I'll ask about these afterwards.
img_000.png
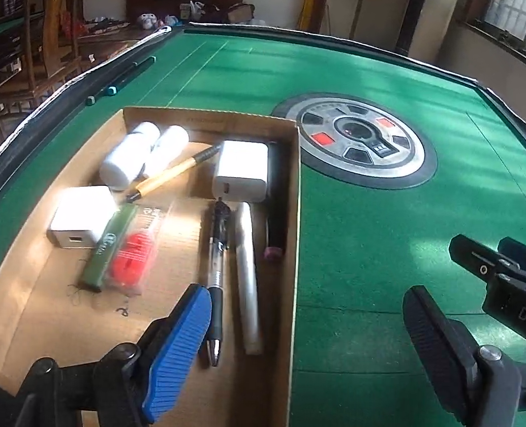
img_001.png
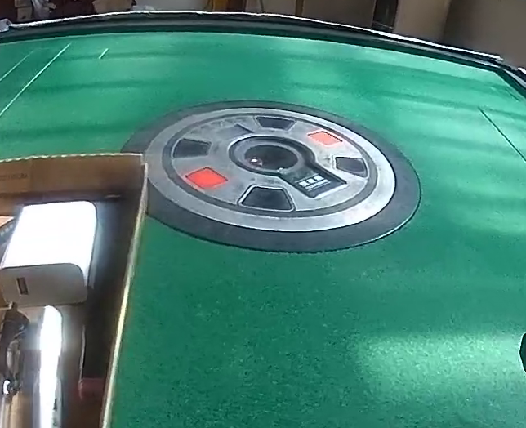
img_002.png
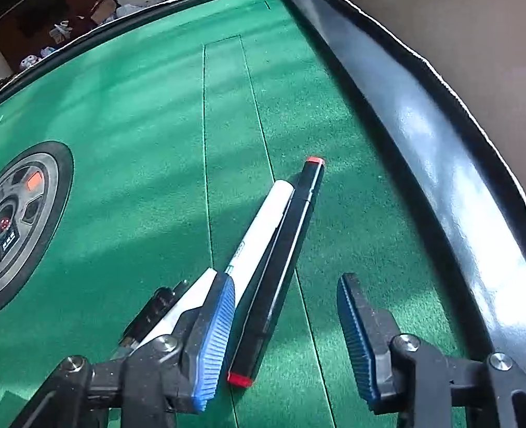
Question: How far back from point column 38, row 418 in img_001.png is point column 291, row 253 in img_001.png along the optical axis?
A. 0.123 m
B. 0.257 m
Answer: A. 0.123 m

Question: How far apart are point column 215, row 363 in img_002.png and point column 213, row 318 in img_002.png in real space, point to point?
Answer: 0.014 m.

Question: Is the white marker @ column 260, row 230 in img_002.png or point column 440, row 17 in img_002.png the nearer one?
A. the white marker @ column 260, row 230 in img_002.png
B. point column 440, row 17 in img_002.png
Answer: A. the white marker @ column 260, row 230 in img_002.png

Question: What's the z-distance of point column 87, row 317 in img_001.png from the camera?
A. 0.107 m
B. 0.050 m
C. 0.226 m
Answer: C. 0.226 m

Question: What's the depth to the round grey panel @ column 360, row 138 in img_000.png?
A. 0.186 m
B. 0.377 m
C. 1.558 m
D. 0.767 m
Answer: B. 0.377 m

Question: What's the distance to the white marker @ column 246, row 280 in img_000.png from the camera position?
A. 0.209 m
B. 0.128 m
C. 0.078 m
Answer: A. 0.209 m

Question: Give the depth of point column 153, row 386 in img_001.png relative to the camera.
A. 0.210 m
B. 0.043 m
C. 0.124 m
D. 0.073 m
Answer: A. 0.210 m

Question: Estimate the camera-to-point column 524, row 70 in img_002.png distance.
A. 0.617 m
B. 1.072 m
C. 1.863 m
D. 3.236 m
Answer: A. 0.617 m

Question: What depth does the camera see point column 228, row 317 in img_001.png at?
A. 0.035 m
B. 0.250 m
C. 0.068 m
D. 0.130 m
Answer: B. 0.250 m

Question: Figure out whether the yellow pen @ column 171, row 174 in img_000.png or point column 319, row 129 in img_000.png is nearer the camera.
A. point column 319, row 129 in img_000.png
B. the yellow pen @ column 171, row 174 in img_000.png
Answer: B. the yellow pen @ column 171, row 174 in img_000.png

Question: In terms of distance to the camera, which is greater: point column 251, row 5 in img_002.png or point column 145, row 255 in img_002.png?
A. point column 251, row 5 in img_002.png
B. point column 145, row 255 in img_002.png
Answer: A. point column 251, row 5 in img_002.png

